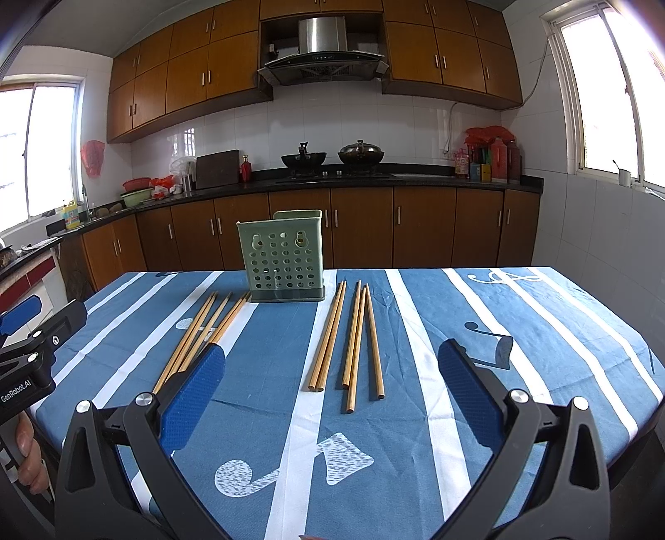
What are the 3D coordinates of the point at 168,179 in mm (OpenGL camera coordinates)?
(-1488, 820, -1881)

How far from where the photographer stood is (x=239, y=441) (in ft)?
0.606

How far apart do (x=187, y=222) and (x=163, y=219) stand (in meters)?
0.228

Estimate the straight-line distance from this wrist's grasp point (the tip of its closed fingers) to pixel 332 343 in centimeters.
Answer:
19.6

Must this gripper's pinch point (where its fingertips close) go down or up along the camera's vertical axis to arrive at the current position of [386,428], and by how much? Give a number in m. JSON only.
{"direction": "down", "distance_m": 0.108}

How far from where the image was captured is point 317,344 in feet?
1.062

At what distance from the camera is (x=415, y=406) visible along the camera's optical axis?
21.9cm

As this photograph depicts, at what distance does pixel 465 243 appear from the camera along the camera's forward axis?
1526 mm

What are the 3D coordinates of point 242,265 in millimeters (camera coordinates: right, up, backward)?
(-603, 29, -1651)

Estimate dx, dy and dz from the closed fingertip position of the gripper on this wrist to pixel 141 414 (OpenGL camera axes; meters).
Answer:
(-0.059, -0.008, 0.077)

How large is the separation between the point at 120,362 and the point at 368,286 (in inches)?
17.17

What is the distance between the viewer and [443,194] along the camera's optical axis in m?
1.418

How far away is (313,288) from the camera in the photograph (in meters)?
0.422

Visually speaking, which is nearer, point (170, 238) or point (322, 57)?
point (322, 57)

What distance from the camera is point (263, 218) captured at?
1522mm

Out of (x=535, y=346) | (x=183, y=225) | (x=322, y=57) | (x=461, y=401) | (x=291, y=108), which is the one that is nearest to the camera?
(x=461, y=401)

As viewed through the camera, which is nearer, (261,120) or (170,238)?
(170,238)

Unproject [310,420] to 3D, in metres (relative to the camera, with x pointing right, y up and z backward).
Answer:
(-0.020, -0.142, -0.213)

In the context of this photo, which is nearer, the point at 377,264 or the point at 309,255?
the point at 309,255

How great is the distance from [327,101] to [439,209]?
1.214 metres

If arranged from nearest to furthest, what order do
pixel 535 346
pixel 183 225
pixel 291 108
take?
pixel 535 346 → pixel 183 225 → pixel 291 108

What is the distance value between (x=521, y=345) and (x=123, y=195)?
8.893 feet

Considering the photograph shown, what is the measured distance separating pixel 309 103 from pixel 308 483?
7.129 ft

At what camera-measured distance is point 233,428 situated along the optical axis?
0.198 meters

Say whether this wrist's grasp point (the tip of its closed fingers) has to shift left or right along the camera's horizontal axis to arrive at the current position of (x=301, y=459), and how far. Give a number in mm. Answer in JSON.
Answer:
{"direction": "left", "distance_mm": 27}

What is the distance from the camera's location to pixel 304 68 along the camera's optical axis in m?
1.345

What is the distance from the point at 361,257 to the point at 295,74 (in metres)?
1.414
